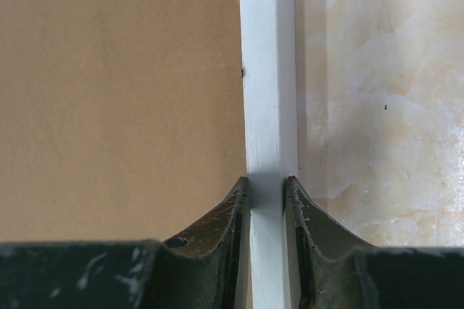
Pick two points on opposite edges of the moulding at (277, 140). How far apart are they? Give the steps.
Physical span ≈ 2.6 cm
Endpoints: (245, 141), (296, 140)
Span in pixels = sqrt((296 - 245)^2 + (141 - 140)^2) = 51 px
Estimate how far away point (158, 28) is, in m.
0.165
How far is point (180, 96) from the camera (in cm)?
16.5
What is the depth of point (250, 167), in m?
0.143
